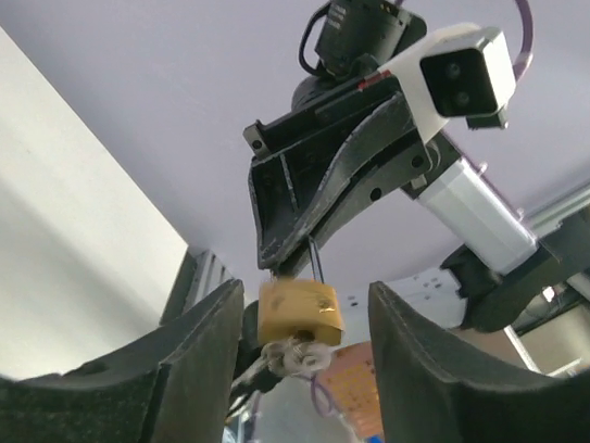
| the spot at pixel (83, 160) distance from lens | 580 mm. |
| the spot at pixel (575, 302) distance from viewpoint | 4039 mm. |
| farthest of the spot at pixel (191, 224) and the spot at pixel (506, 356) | The spot at pixel (506, 356). |
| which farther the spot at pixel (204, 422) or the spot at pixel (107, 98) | The spot at pixel (107, 98). |
